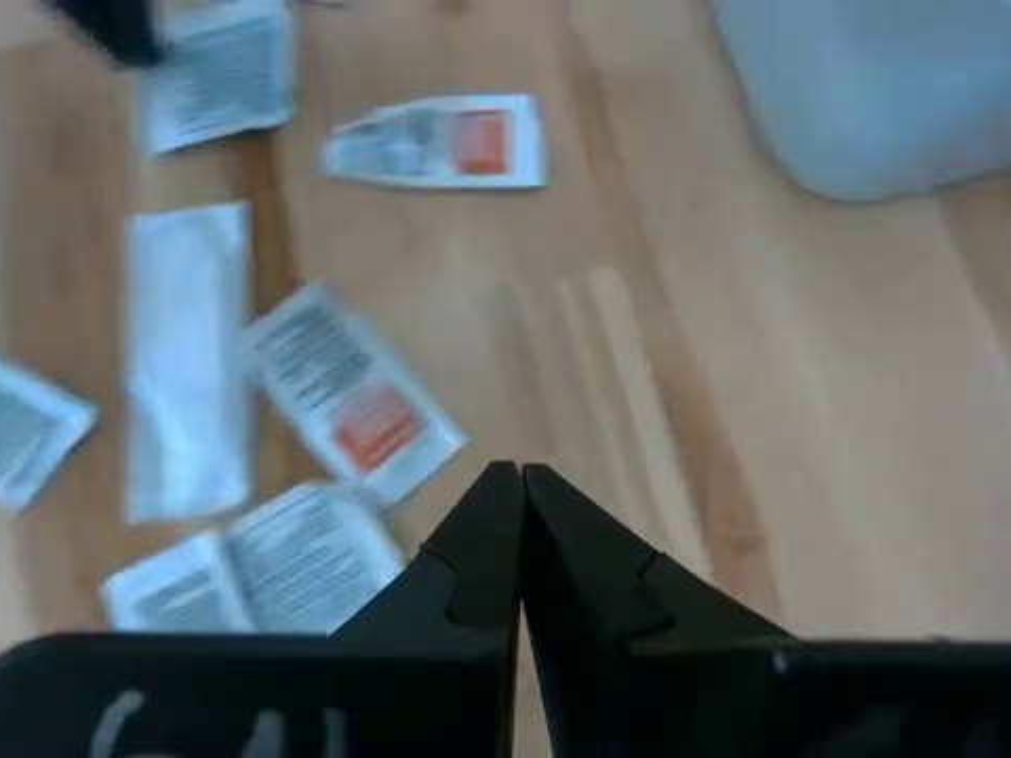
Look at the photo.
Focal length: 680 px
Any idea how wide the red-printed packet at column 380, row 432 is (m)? about 0.033 m
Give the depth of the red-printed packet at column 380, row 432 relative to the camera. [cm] about 18.2 cm
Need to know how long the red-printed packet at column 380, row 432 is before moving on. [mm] about 63 mm
